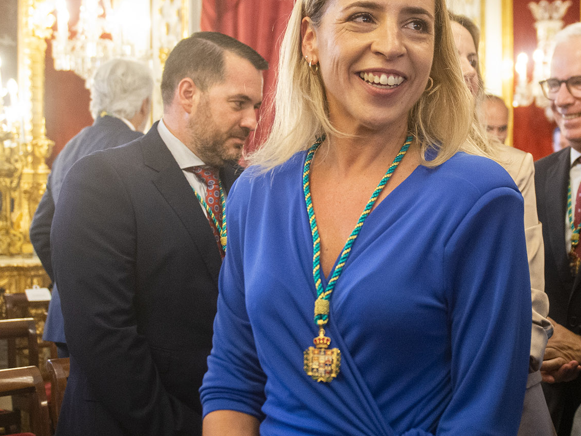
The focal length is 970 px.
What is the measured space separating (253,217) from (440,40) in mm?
438

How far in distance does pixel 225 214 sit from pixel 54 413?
1.71 metres

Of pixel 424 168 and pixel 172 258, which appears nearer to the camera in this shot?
pixel 424 168

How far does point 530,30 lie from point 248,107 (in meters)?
6.40

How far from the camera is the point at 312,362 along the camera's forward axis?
1.48m

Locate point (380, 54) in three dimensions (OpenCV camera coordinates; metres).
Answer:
(0.14, -0.26, 1.53)

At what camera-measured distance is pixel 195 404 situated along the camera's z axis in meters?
2.29

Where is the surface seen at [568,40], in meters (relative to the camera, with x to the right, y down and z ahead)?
(0.84, -0.54, 2.84)

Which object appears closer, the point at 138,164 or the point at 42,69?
the point at 138,164

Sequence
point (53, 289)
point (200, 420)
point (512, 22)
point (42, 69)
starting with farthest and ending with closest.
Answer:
point (512, 22) → point (42, 69) → point (53, 289) → point (200, 420)

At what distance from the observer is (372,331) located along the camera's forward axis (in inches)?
56.4

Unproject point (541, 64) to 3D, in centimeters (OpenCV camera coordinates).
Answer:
(212, -131, 800)

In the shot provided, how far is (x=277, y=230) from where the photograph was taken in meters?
1.59

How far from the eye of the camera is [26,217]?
22.3 ft

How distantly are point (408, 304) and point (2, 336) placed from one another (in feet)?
11.3

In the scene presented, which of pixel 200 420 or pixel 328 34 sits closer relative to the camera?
pixel 328 34

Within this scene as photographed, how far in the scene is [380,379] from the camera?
144 cm

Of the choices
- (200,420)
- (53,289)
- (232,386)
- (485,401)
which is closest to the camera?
(485,401)

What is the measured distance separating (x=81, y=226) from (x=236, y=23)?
17.5 ft

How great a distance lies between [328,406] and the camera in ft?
4.81

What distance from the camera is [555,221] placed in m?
2.78

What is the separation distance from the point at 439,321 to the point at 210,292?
97 cm

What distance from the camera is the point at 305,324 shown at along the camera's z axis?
1501mm
